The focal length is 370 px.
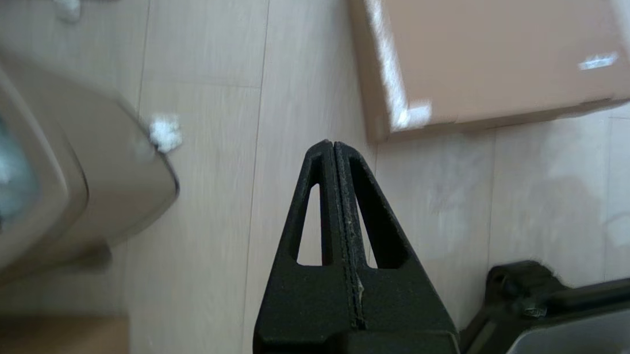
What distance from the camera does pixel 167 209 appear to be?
0.623 metres

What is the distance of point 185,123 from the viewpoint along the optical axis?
616 mm

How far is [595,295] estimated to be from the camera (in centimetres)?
42.7

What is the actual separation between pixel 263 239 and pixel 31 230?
13.64 inches

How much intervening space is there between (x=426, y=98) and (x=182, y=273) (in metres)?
0.473

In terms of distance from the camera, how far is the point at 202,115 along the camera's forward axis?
2.050ft

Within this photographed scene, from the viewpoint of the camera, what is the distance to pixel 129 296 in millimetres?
620

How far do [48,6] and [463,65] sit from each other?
677 mm

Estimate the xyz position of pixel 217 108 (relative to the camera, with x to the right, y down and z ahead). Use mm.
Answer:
(-166, -117, 627)

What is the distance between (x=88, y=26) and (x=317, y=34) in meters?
0.393

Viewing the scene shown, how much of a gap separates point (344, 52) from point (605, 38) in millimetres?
362

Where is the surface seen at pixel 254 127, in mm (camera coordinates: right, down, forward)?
(-103, -85, 630)

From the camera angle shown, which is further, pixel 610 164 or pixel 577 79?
pixel 610 164

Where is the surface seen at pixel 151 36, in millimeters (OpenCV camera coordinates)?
(-280, -240, 621)

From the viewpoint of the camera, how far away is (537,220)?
64.6 cm

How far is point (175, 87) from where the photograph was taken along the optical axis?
624 millimetres

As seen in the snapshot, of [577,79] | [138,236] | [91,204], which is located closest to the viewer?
[91,204]

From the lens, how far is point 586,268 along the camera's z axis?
25.59 inches

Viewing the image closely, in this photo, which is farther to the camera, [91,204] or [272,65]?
[272,65]

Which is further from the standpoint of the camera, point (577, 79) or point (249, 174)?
point (249, 174)

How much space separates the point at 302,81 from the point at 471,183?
1.096ft

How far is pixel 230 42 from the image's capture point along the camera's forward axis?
2.059 ft

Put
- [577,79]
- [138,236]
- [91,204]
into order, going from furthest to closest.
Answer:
[138,236] > [577,79] > [91,204]
